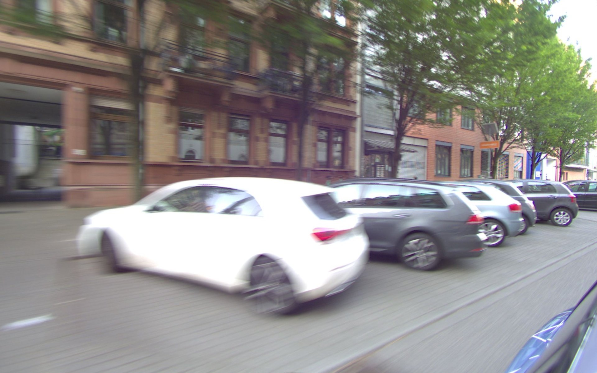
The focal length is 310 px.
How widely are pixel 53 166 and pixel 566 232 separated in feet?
57.6

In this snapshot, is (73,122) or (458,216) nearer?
(458,216)

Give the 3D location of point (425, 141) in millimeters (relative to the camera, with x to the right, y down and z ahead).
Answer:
(9043, -2747, 21371)

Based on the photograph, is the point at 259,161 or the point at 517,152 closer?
the point at 259,161

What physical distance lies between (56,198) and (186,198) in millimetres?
11289

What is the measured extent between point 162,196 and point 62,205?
8.34 metres

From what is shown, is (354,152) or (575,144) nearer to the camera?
(354,152)

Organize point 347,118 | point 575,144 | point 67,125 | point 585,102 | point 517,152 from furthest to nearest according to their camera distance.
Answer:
point 517,152, point 575,144, point 585,102, point 347,118, point 67,125

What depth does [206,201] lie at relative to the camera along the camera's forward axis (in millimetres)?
3849

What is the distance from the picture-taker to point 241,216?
360 cm

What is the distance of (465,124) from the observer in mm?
26793

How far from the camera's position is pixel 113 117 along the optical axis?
10.7 meters

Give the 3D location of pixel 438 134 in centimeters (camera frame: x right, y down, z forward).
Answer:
(1036, -333, 2218)

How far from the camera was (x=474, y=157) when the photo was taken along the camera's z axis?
25.7 metres

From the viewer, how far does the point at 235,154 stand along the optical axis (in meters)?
18.7

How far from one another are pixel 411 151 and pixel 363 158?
16.4ft

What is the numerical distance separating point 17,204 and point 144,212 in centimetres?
922

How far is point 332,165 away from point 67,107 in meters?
11.4

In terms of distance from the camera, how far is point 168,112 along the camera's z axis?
11.2 meters

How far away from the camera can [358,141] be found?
17385mm

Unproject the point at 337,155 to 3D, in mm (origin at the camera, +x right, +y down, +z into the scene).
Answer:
(2503, -1545, 18127)

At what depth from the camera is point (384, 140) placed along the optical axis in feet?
61.4

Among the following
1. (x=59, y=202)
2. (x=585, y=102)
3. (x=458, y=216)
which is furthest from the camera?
(x=585, y=102)
